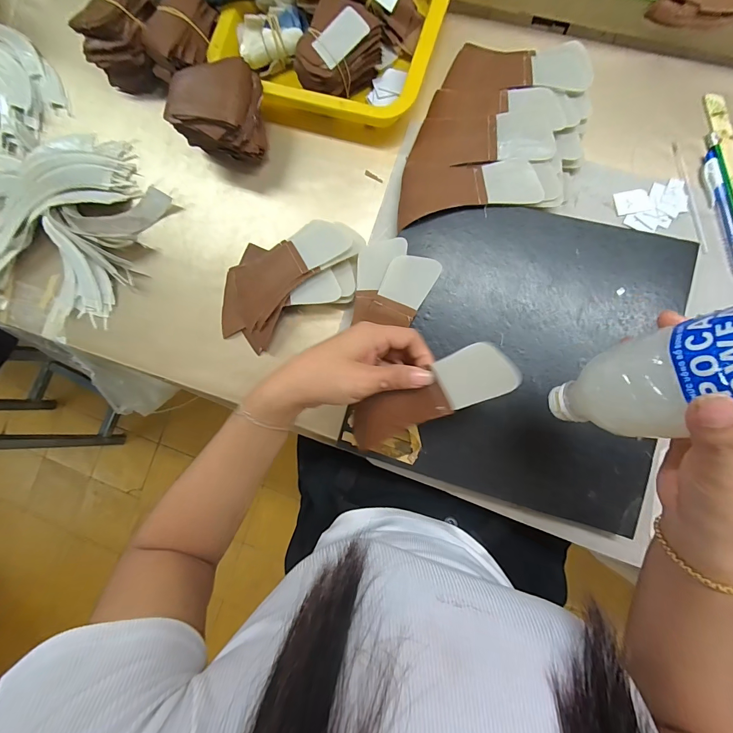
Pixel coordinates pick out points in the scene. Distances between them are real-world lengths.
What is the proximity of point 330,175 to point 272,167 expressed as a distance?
0.07 metres

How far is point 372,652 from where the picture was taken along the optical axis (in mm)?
189

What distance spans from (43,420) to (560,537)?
1.61 m

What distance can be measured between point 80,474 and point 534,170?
5.154 ft

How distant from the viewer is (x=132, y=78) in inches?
17.91

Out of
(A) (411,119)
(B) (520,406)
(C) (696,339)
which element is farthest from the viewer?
(A) (411,119)

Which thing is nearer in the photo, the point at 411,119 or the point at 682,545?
the point at 682,545

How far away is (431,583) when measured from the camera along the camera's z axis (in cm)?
23.1

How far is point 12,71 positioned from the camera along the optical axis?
482 millimetres

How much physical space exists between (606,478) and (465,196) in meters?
0.32

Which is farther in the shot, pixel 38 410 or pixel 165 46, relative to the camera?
pixel 38 410

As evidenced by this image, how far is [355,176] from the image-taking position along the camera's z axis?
0.44m

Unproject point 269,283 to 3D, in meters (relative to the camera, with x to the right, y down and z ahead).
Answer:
(-0.112, -0.096, 0.414)

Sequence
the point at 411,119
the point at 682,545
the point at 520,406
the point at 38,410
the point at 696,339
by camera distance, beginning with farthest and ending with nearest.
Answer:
the point at 38,410 → the point at 411,119 → the point at 520,406 → the point at 682,545 → the point at 696,339

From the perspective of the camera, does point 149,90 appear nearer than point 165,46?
No

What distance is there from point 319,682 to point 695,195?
53.8 centimetres

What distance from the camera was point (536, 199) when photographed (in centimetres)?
37.7

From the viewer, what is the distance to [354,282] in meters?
0.40

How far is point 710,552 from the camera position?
0.22m

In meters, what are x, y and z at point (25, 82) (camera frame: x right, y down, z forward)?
(-0.460, -0.383, 0.481)

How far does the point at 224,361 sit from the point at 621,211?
19.13 inches

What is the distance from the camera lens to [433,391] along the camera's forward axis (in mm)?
299

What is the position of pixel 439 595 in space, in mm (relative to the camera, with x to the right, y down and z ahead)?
(46, 144, 225)
